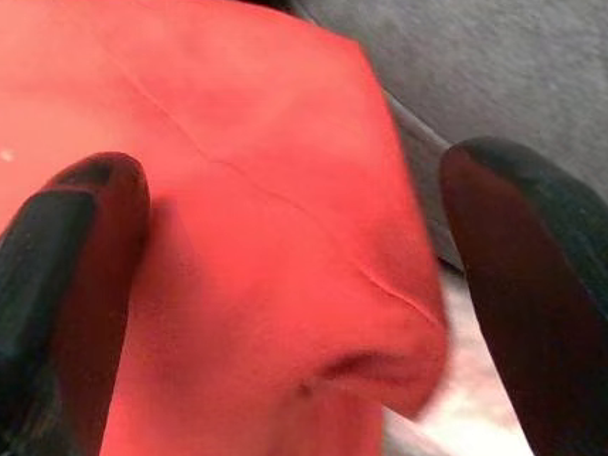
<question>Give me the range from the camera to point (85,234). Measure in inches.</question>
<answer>I'd say 2.7 inches.</answer>
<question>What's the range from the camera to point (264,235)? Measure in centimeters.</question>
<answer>Point (264,235) sits about 10.0 centimeters away.</answer>
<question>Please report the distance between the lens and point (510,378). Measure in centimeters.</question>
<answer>Somewhere near 8.8 centimeters.</answer>
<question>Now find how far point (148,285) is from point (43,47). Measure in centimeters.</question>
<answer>8.4 centimeters or so.</answer>
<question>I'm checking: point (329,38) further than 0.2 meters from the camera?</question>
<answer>No.</answer>
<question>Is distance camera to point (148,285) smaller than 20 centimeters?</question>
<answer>Yes.</answer>
